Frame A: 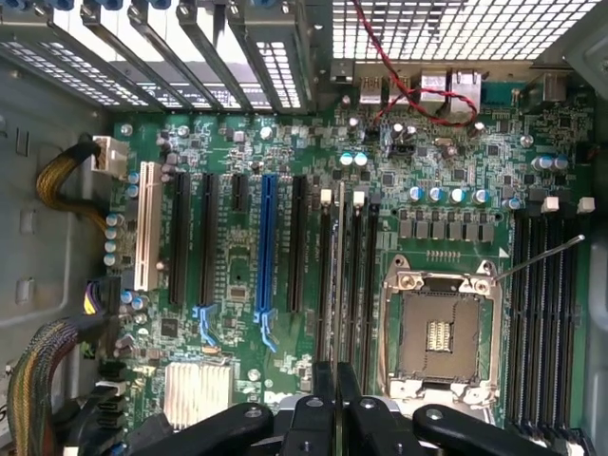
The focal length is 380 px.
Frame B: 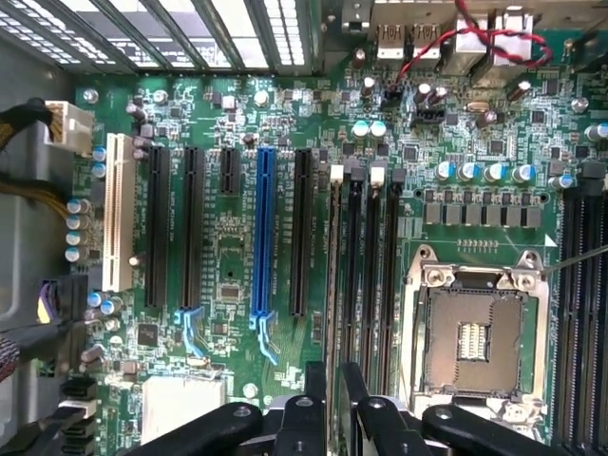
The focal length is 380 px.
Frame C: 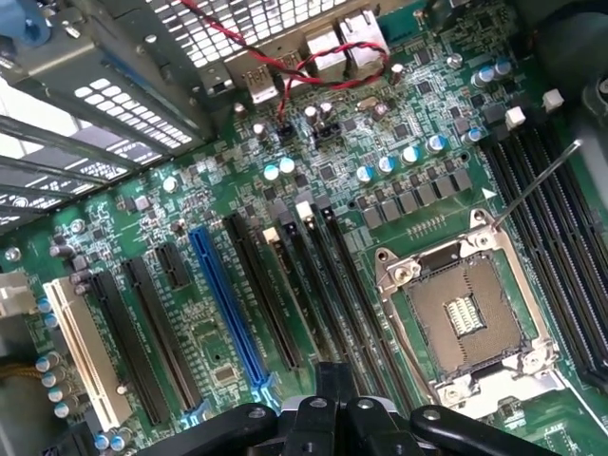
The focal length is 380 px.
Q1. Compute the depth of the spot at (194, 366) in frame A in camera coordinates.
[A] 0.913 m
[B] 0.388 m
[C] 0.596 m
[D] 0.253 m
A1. [D] 0.253 m

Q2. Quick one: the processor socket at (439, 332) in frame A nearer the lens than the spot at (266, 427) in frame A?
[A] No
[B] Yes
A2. [A] No

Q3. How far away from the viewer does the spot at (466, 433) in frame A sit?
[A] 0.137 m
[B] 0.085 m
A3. [B] 0.085 m

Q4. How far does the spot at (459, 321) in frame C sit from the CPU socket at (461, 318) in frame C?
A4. 0.002 m

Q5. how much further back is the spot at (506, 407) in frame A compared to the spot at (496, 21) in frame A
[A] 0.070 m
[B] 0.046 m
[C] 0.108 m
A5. [A] 0.070 m

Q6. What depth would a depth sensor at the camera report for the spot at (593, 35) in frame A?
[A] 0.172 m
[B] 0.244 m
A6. [A] 0.172 m

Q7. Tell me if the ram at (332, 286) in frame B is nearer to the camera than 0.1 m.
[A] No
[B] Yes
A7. [A] No

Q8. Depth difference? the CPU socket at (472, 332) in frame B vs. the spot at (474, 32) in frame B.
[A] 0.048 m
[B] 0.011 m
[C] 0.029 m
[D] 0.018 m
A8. [C] 0.029 m

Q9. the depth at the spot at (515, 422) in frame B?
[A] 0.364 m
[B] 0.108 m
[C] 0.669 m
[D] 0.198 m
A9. [D] 0.198 m

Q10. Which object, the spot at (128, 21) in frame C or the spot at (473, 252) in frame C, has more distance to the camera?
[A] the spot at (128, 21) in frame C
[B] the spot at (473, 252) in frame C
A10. [B] the spot at (473, 252) in frame C

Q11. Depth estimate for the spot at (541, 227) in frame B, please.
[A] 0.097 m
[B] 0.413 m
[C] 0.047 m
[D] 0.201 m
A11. [D] 0.201 m

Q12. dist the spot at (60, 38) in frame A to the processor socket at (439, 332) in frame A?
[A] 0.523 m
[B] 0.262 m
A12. [B] 0.262 m

